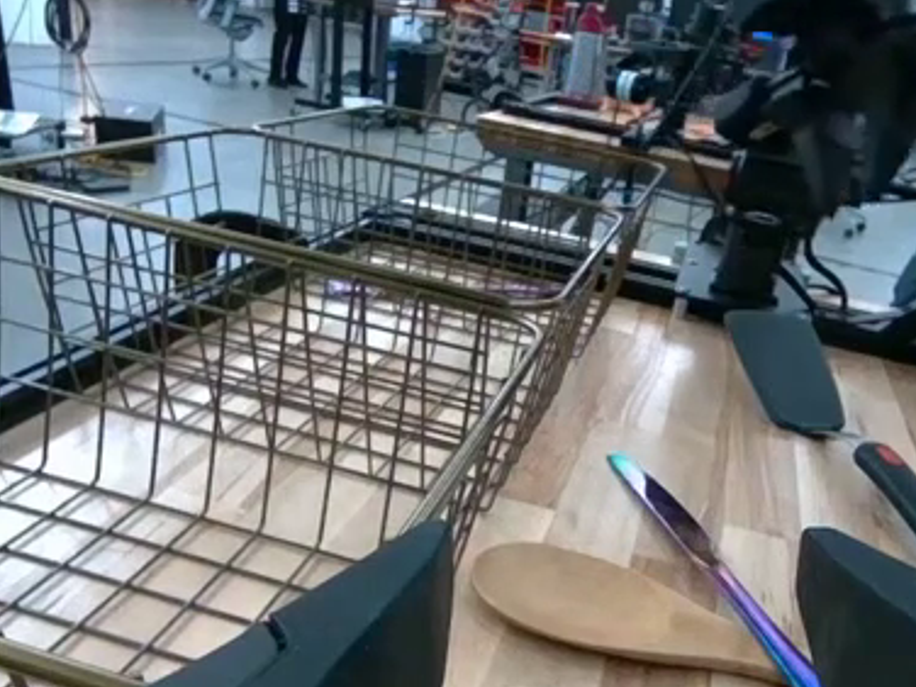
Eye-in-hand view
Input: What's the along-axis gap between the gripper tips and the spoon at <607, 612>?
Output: 208 mm more.
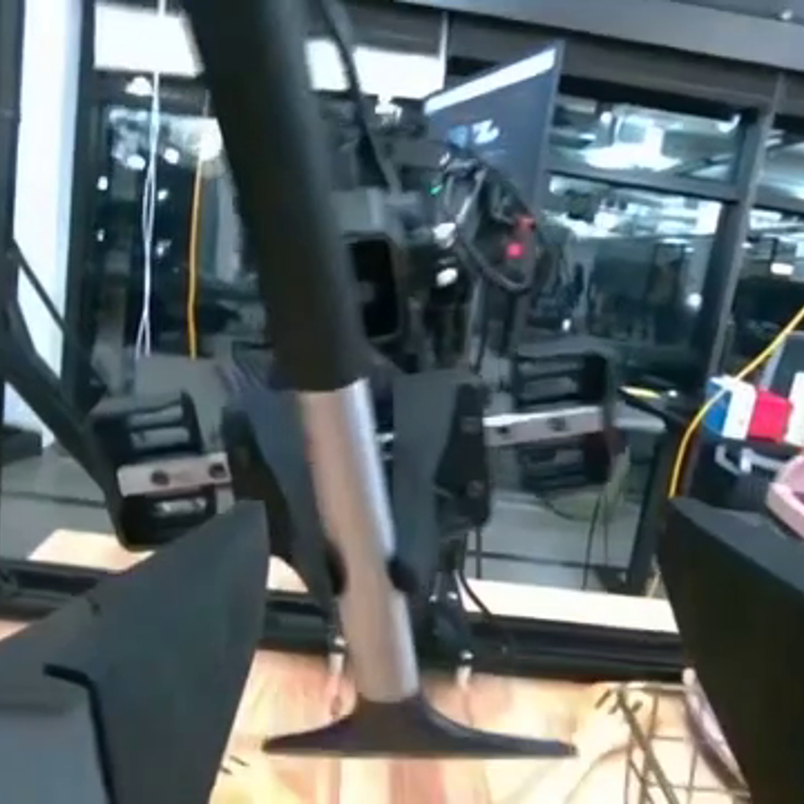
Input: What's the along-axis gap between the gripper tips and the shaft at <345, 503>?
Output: 52 mm more.
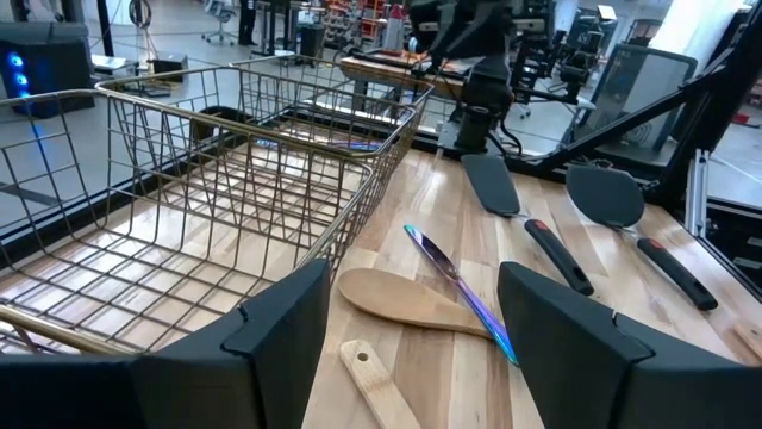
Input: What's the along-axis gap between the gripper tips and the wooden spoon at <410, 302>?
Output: 211 mm more.
